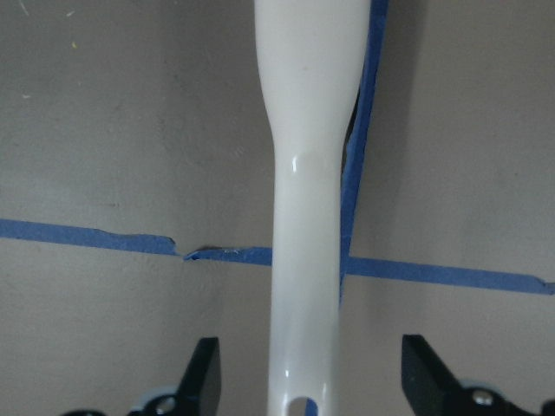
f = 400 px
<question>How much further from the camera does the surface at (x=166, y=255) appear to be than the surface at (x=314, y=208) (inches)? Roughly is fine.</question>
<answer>3 inches</answer>
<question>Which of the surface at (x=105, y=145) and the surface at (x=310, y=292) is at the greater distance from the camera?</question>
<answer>the surface at (x=105, y=145)</answer>
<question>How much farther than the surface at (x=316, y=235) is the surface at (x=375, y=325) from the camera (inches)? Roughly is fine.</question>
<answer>3 inches</answer>
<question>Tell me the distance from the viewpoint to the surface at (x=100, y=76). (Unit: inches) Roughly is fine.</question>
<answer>7 inches</answer>
